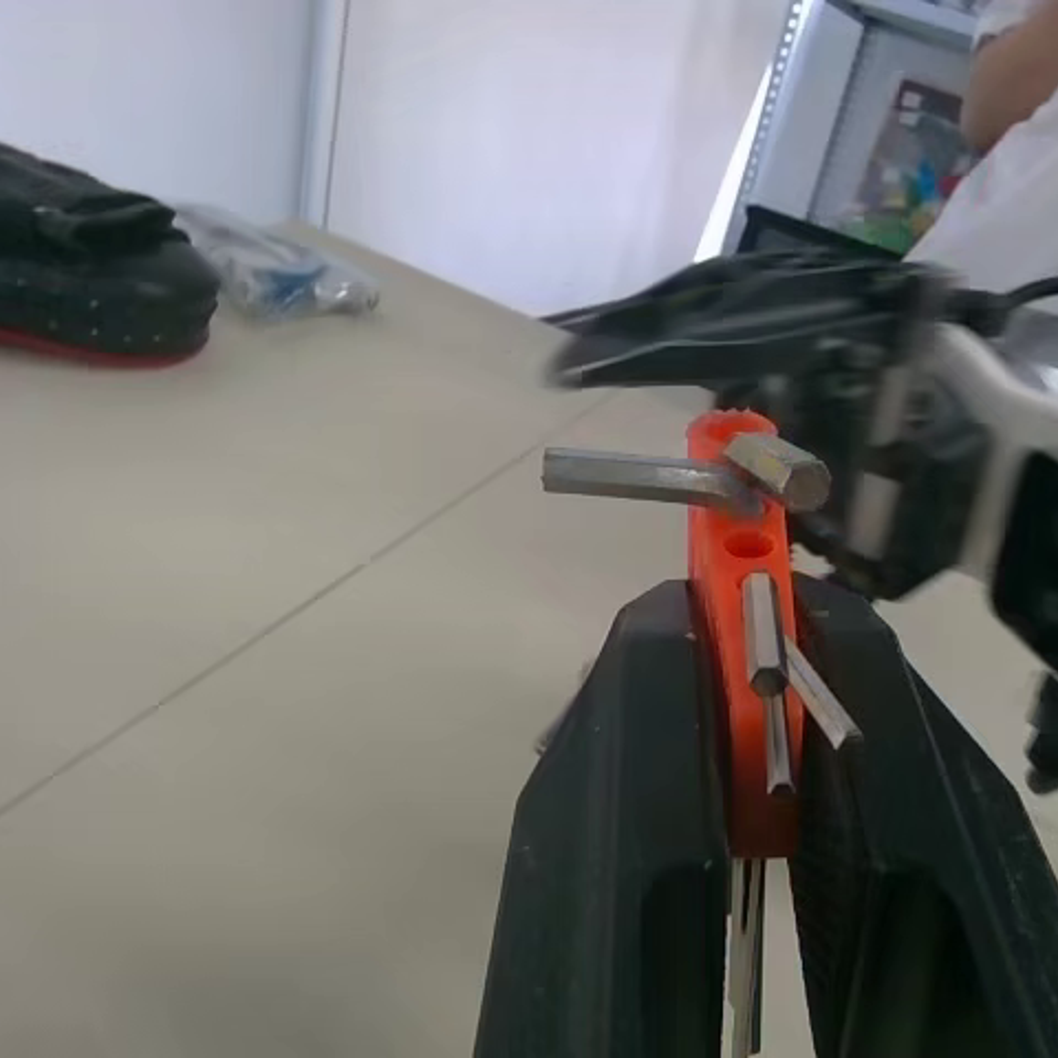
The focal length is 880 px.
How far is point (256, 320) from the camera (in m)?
0.630
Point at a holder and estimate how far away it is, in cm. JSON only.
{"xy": [737, 618], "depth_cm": 7.8}
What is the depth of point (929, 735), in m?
0.068
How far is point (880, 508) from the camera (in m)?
0.191
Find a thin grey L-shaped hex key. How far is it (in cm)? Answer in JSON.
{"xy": [629, 470], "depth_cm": 9.2}
